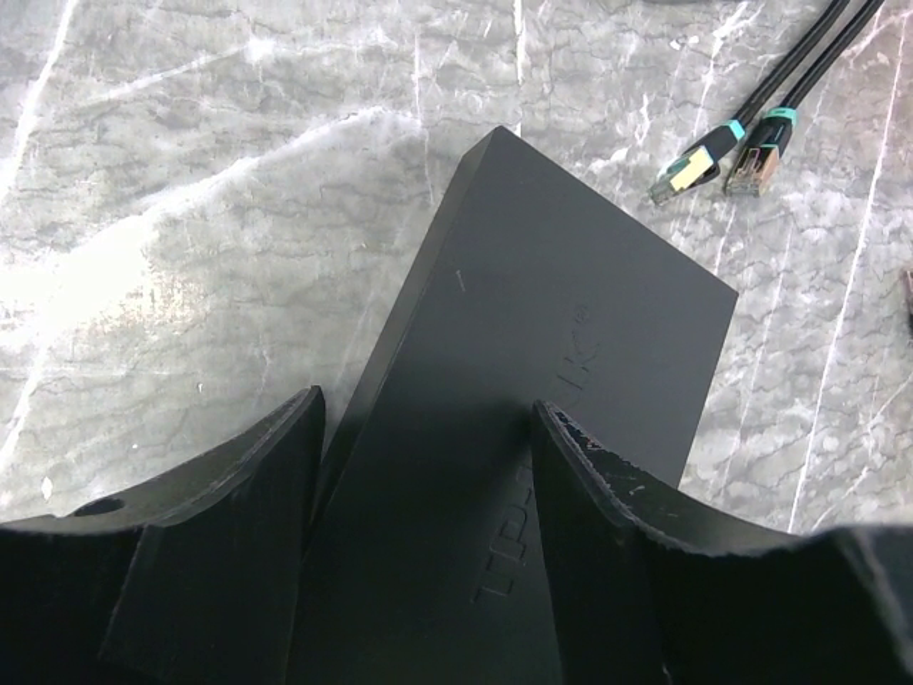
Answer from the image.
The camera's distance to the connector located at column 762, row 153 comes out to 8.5 inches.
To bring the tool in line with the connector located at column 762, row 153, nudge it right.
